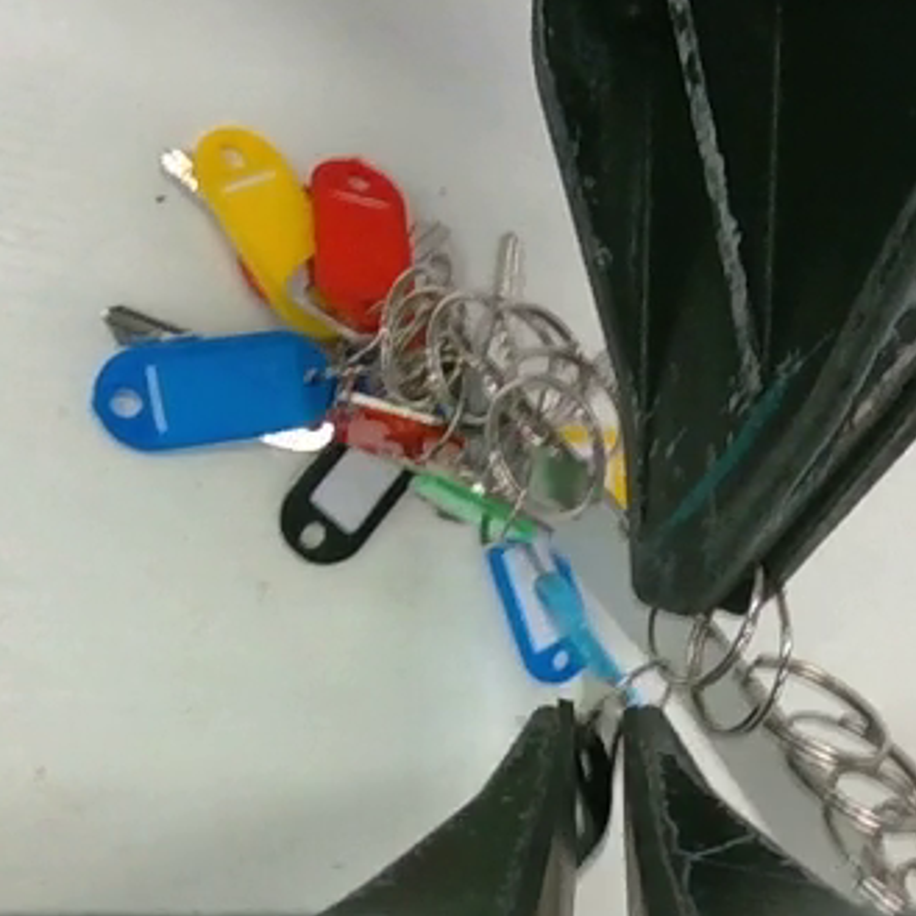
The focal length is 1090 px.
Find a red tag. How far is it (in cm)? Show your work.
Location: (357, 207)
Endpoints: (358, 159), (363, 329)
Apparent span = √((363 − 358)² + (329 − 159)²) = 170 px
True span ≈ 3.8 cm
Depth = focal length × true span / apparent span = 1090 × 3.8 / 170 = 24.4 cm
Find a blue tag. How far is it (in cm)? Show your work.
Location: (179, 391)
Endpoints: (92, 404), (330, 376)
Apparent span = √((330 − 92)² + (404 − 376)²) = 240 px
True span ≈ 4.9 cm
Depth = focal length × true span / apparent span = 1090 × 4.9 / 240 = 22.3 cm
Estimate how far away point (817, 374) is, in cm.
11.7
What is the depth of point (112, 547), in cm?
22.5
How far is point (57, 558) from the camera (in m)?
0.219
